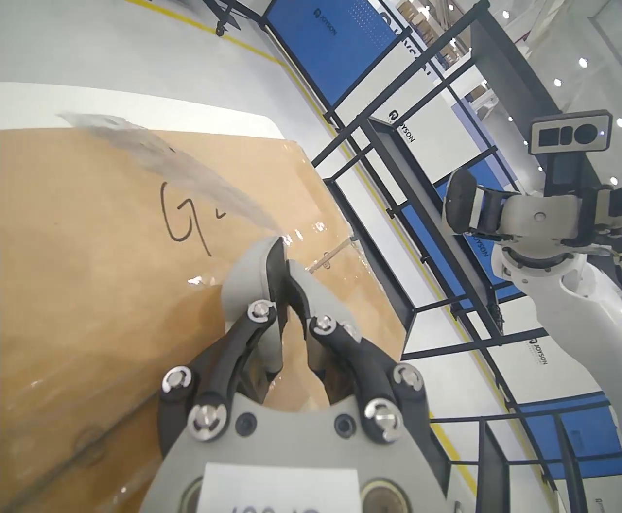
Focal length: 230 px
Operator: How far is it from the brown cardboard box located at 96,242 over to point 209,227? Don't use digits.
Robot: Two inches
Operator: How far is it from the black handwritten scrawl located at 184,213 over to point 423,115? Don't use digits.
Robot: One hundred seventeen inches
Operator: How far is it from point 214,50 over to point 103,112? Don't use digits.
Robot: Eighty-seven inches
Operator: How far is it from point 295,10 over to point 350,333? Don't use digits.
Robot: One hundred fifty inches
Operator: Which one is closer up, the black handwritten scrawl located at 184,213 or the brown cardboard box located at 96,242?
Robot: The brown cardboard box
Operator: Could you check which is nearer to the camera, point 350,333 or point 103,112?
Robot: Point 350,333
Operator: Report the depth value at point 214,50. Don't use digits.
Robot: Seventy-one inches
